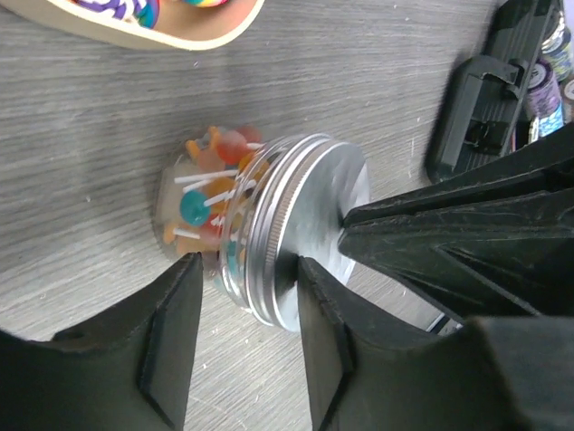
> Does the silver screw lid at 310,223 lie on the left-hand or right-hand side of the gripper?
right
> Compute the distance along the gripper's forward axis from the finger tips to the silver screw lid at 310,223. Answer in cm. A rough figure will do.
about 1 centimeter
